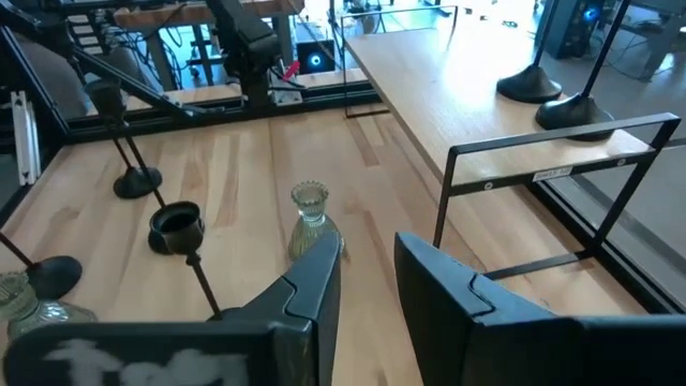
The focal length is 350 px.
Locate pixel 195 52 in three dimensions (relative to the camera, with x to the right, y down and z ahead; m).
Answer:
(-1.046, -0.995, 2.486)

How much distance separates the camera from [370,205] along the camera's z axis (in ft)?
1.57

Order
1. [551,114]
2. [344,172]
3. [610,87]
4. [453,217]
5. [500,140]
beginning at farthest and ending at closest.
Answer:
[610,87] > [344,172] > [453,217] > [551,114] > [500,140]

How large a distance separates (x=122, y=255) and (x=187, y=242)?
0.26 metres

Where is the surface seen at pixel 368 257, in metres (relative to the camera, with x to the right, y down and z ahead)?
(0.032, 0.079, 0.408)

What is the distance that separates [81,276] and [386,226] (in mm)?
368

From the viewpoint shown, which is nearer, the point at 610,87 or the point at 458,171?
the point at 458,171

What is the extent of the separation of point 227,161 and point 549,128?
456mm

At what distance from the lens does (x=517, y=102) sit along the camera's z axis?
380 mm

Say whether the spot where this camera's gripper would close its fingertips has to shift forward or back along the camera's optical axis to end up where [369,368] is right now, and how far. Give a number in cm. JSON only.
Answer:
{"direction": "forward", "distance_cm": 20.2}

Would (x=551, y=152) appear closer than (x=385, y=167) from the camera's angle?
Yes

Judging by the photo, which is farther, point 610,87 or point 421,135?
point 610,87

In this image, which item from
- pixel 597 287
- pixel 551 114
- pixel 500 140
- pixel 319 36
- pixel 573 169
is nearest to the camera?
pixel 500 140

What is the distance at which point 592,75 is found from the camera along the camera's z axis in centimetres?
30.3

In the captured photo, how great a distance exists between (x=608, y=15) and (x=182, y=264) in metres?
3.76

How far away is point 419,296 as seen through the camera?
0.08m

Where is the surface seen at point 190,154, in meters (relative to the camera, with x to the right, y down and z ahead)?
(-0.257, -0.061, 0.592)

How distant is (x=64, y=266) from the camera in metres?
0.40

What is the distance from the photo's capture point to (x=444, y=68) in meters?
0.46

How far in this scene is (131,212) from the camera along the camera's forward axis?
1.587 feet

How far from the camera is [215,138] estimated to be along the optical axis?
62.9 centimetres

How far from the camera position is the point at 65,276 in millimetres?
391

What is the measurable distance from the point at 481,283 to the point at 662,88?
133.34 inches

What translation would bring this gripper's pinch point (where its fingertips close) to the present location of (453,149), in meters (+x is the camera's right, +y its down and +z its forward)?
(0.074, -0.049, 0.153)

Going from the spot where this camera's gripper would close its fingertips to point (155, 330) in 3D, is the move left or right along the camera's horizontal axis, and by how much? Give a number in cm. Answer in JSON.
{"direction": "left", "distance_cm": 2.9}

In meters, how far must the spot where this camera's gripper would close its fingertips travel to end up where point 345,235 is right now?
0.33

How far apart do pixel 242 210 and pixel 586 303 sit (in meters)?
0.42
